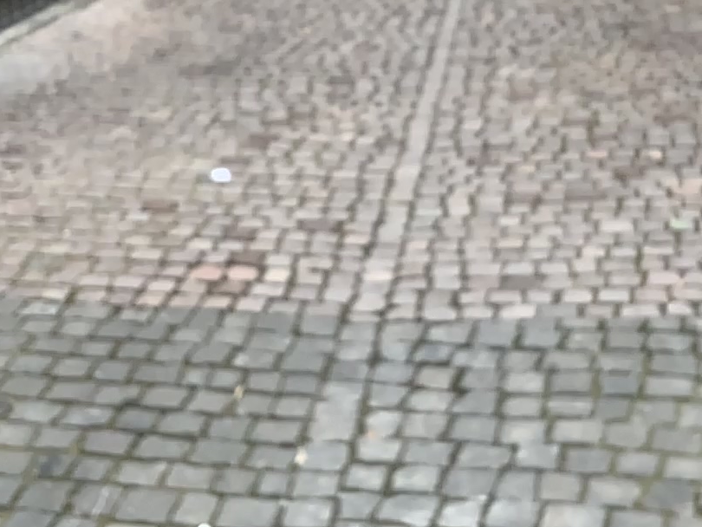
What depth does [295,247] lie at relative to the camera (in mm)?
4108

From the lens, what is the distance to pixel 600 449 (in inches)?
116

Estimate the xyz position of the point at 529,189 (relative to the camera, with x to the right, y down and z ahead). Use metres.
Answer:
(0.57, -0.24, 4.48)

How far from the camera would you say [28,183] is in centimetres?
469

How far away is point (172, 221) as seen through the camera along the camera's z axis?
4333mm

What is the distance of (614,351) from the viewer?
3.35 m

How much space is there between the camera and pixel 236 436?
3.08 meters

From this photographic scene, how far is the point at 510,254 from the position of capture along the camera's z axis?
398 cm

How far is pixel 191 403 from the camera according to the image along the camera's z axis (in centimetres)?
322

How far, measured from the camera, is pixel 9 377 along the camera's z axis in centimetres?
333
